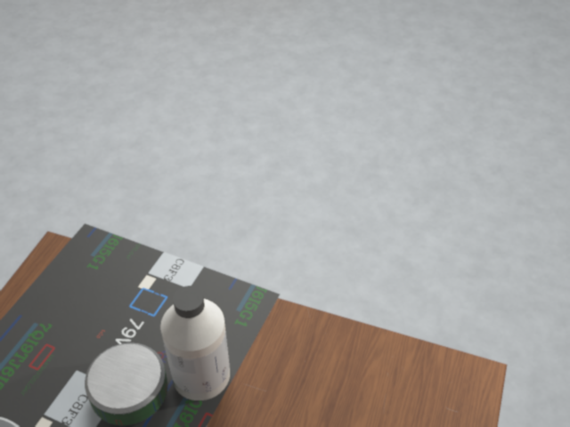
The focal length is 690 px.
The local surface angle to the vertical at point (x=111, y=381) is 90°.
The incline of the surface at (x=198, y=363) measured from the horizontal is 90°.
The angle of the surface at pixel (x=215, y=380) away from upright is 0°.
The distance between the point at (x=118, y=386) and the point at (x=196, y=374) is 9 cm.
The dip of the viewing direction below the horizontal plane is 47°.
